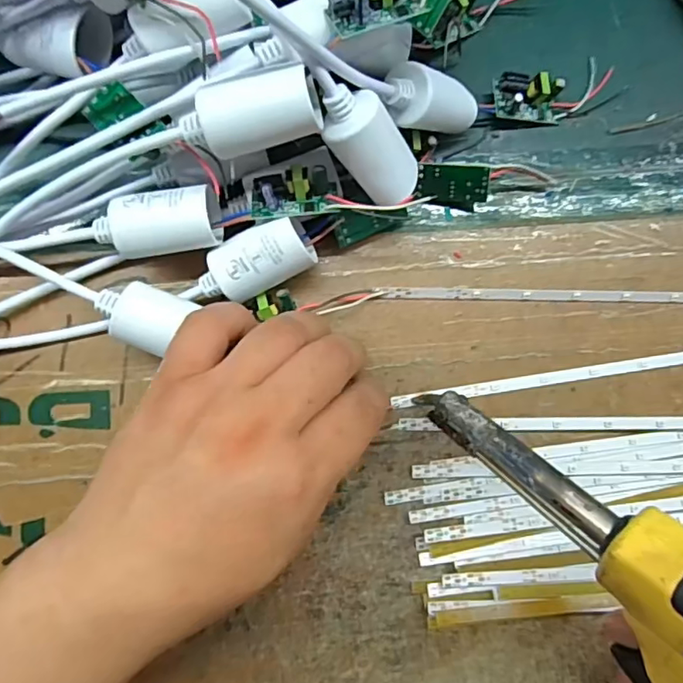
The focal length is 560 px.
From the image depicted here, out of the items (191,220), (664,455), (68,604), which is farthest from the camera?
(664,455)

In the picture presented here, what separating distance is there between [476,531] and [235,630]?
0.398 ft

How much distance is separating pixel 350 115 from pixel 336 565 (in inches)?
7.94

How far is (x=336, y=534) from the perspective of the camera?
27.1 cm

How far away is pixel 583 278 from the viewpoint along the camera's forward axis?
0.279 m

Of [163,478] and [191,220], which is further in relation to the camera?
[191,220]

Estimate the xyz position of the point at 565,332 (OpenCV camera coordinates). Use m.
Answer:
(0.113, -0.005, 0.277)

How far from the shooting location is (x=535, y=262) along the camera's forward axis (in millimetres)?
280

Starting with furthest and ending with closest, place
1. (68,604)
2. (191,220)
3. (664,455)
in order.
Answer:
(664,455) → (191,220) → (68,604)

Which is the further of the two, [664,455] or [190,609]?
[664,455]

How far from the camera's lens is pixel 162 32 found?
22.4 centimetres

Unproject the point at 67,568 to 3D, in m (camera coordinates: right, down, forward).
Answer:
(-0.091, 0.076, 0.196)

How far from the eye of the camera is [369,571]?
27.0 centimetres

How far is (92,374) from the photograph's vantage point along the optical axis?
0.277 m

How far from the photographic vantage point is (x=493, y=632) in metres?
0.269

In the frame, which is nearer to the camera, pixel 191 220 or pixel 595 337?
pixel 191 220

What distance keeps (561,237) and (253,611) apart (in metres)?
0.236

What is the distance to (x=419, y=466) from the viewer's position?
270 mm

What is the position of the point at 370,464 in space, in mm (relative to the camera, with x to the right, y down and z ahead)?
(15, 59, 273)

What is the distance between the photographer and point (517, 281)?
0.279 metres

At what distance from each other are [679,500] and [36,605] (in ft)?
0.899

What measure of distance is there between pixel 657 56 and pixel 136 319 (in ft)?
0.984

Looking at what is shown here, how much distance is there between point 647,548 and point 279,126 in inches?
7.58
